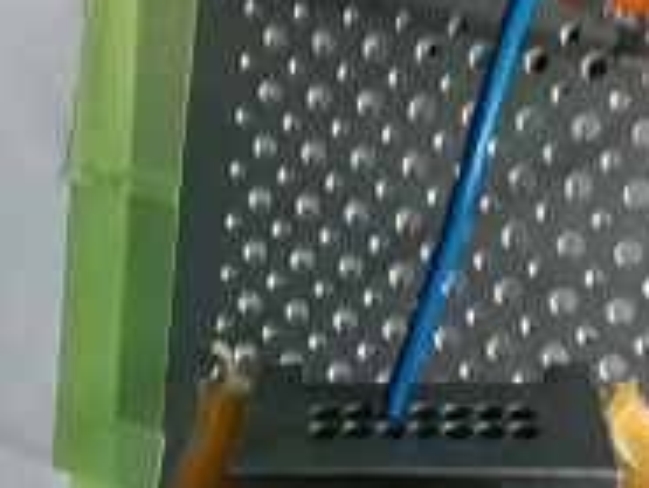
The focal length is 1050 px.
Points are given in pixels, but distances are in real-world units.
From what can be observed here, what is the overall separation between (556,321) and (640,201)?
5.0 cm

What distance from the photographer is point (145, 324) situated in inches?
16.84

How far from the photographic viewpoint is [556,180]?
0.36m

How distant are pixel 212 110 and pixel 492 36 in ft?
0.37

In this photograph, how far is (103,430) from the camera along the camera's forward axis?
43.9 cm

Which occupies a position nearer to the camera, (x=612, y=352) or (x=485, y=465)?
(x=485, y=465)

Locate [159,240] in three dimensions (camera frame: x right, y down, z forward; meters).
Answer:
(-0.065, -0.001, 0.423)

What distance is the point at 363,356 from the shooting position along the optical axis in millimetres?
392

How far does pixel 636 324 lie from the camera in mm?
351

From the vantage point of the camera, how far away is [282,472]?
0.379 feet

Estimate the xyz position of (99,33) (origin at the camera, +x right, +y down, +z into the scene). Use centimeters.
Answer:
(-8.8, -8.3, 42.7)

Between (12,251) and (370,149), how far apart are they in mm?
165

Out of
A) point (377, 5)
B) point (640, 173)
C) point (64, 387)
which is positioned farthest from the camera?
point (64, 387)

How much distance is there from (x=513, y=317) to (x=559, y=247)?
0.098 feet

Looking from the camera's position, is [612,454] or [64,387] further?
[64,387]

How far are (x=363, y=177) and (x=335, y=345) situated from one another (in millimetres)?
64

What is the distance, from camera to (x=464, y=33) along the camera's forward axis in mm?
368

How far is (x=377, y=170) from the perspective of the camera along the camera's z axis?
1.261ft

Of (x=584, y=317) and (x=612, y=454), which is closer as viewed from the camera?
(x=612, y=454)

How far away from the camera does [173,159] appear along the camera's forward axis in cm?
41.8

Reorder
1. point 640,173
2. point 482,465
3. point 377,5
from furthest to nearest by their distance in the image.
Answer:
point 377,5 > point 640,173 > point 482,465

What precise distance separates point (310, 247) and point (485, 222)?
0.07m

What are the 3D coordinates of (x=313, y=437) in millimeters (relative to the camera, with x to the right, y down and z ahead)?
(-1, 22, 121)
